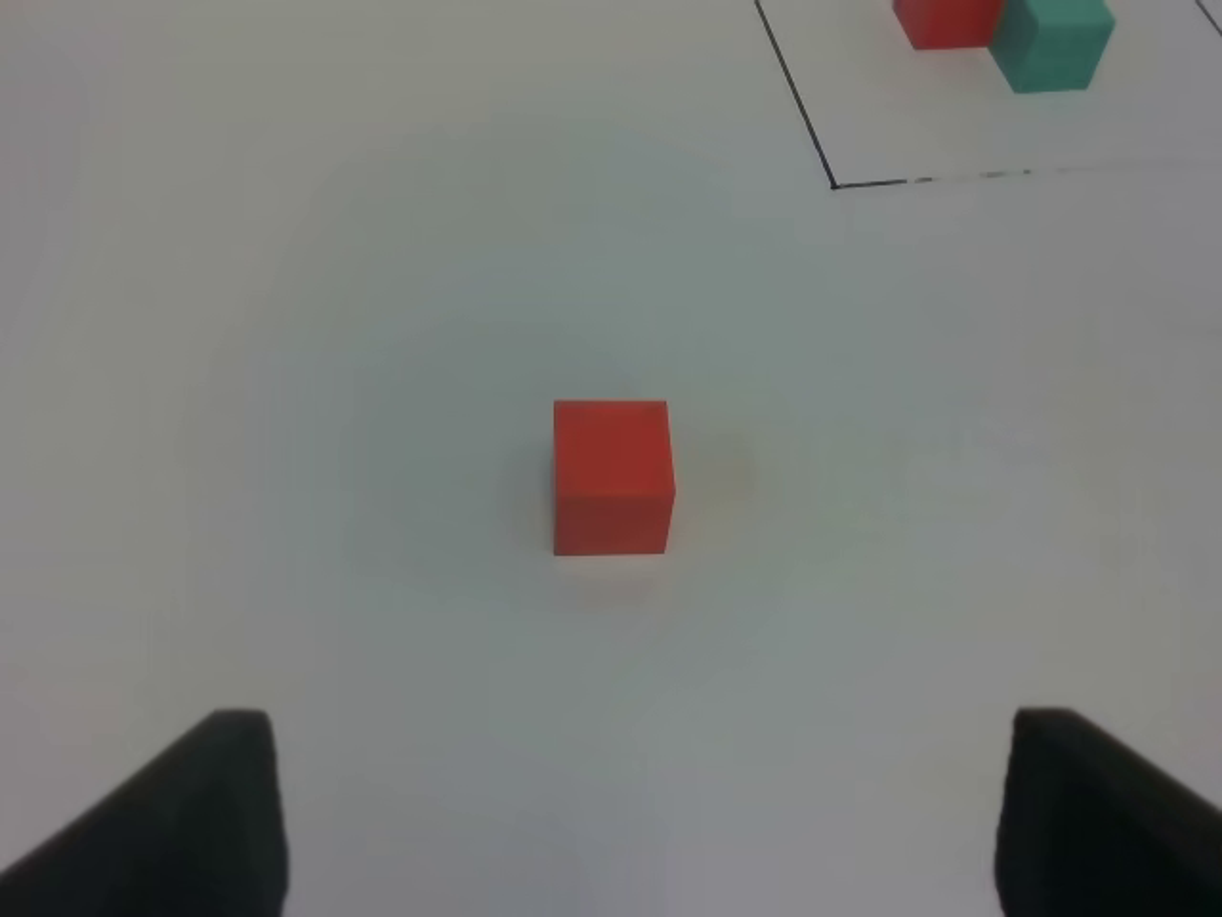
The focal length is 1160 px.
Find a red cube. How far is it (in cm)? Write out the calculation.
Pixel: (611, 476)
Endpoints: (614, 400), (614, 554)
Apparent size = 554 - 400 = 154 px
True size ~ 5.1 cm
Depth = focal length * true size / apparent size = 1160 * 5.1 / 154 = 38.4 cm
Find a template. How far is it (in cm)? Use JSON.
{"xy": [936, 125], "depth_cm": 51.5}
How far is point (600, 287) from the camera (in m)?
0.453
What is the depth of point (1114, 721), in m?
0.351
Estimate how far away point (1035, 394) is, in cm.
42.6
